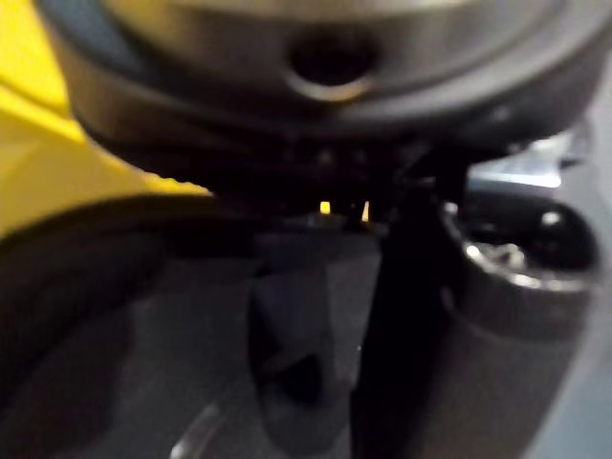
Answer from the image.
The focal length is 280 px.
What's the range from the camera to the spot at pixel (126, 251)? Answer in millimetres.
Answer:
60 millimeters
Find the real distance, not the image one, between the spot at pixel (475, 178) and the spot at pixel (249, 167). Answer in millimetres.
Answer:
42 millimeters
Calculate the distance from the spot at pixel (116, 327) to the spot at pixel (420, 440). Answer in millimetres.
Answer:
117 millimeters
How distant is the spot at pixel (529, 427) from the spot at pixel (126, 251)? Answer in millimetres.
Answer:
91 millimeters
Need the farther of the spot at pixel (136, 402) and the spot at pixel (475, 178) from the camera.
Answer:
The spot at pixel (136, 402)
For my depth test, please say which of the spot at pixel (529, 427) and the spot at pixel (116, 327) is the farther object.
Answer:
The spot at pixel (116, 327)
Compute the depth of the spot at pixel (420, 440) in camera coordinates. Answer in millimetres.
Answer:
60 millimeters
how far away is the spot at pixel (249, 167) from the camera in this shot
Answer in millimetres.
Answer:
56 millimeters
